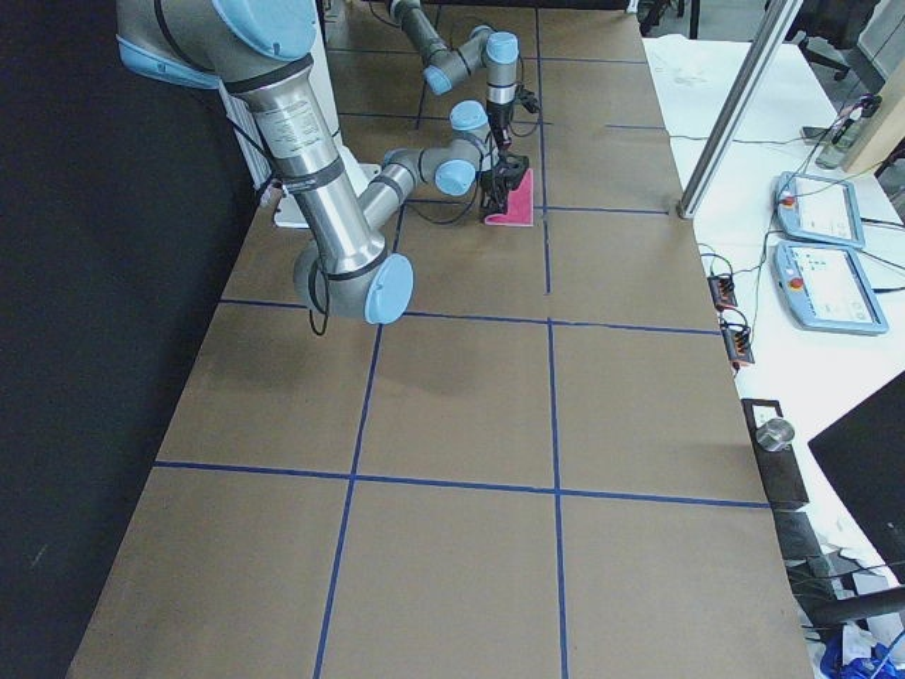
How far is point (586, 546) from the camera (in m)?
0.951
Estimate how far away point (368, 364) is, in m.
1.170
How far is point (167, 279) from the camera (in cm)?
119.0
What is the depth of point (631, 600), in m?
0.900
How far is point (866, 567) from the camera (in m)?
0.997
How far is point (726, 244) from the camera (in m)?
1.533
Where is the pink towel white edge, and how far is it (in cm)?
(521, 212), 144.6 cm
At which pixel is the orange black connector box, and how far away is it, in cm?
(721, 286), 138.0 cm
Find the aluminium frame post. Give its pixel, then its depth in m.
(772, 26), 1.025 m
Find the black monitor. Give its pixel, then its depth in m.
(863, 454), 0.882 m
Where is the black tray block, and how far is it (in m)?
(779, 473), 1.066 m
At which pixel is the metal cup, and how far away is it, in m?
(772, 434), 1.081 m
